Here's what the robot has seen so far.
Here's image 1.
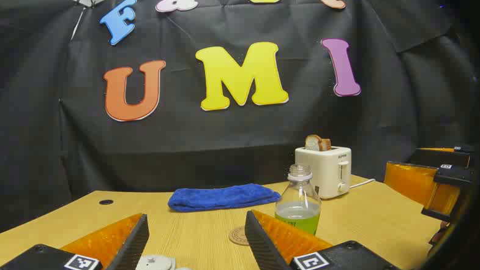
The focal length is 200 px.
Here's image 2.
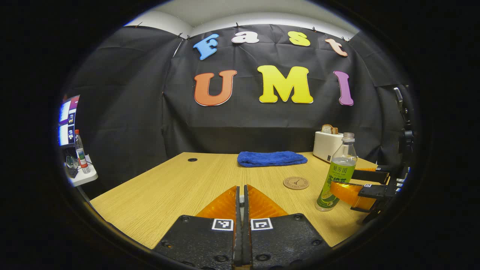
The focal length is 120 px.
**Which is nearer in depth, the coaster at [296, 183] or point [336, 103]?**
the coaster at [296, 183]

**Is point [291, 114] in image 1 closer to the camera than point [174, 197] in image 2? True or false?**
false

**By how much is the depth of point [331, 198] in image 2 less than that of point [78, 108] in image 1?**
53 centimetres

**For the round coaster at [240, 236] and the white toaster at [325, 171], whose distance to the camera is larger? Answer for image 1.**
the white toaster

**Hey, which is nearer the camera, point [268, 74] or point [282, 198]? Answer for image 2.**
point [282, 198]

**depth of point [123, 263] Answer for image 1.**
7 centimetres

